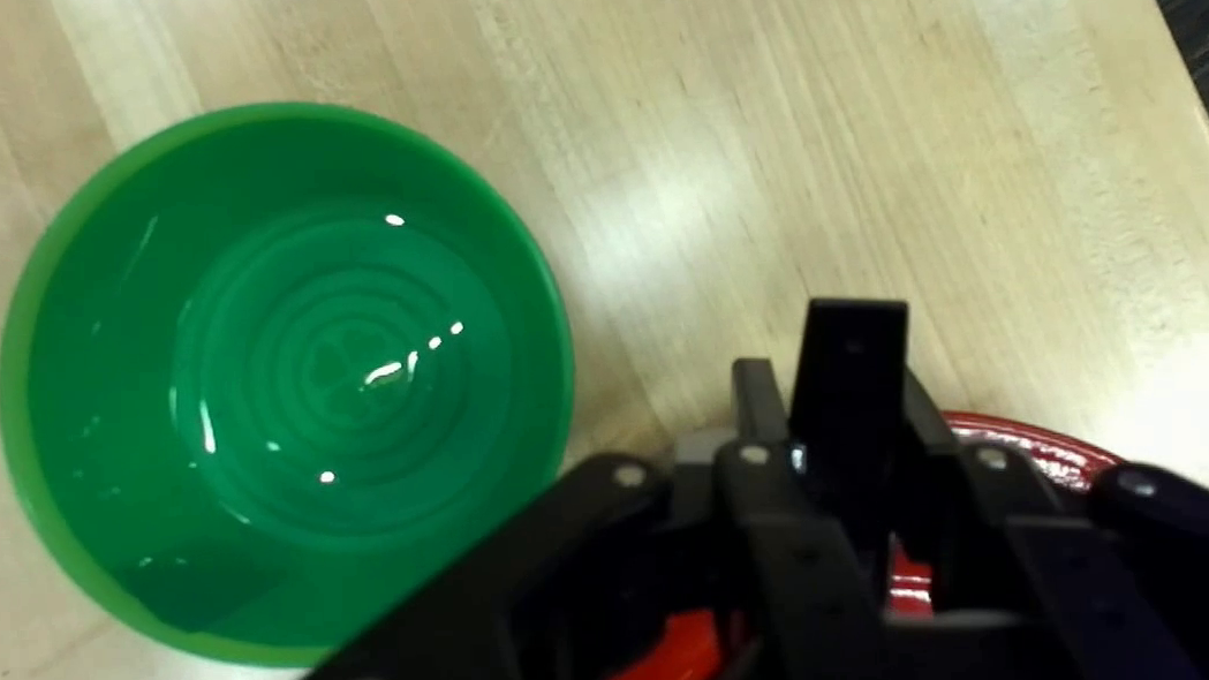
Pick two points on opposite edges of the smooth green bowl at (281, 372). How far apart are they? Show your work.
Physical size ≈ 12.4 cm
Opposite edges: (44, 542), (497, 196)
Size in pixels = √((497 - 44)² + (542 - 196)²) = 570 px
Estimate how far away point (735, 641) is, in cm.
10.6
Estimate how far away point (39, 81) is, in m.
0.239
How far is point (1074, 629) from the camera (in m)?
0.085
